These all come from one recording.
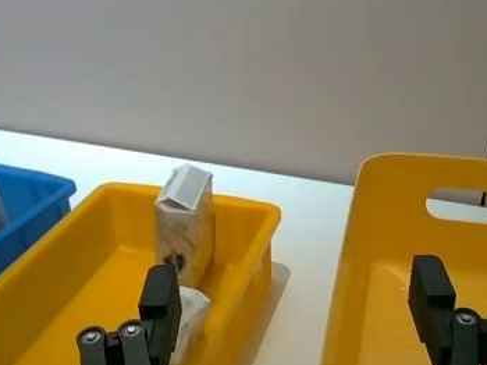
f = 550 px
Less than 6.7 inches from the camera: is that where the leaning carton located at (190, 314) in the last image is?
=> No
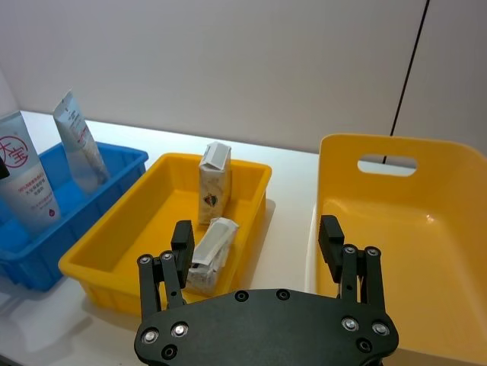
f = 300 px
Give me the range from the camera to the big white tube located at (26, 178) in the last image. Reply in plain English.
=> It's about 14.1 inches away.
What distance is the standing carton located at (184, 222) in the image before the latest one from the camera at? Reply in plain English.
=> Depth: 16.7 inches.
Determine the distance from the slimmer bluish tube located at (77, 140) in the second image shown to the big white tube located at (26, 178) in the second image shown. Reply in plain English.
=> About 3.1 inches.
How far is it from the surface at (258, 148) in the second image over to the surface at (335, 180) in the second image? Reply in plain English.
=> They're about 8.3 inches apart.
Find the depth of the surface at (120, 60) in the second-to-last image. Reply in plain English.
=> Approximately 27.6 inches.
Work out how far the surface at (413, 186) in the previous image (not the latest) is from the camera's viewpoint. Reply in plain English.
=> The depth is 18.4 inches.
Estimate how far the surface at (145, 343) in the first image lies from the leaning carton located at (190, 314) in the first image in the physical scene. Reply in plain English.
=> Roughly 6.6 inches.
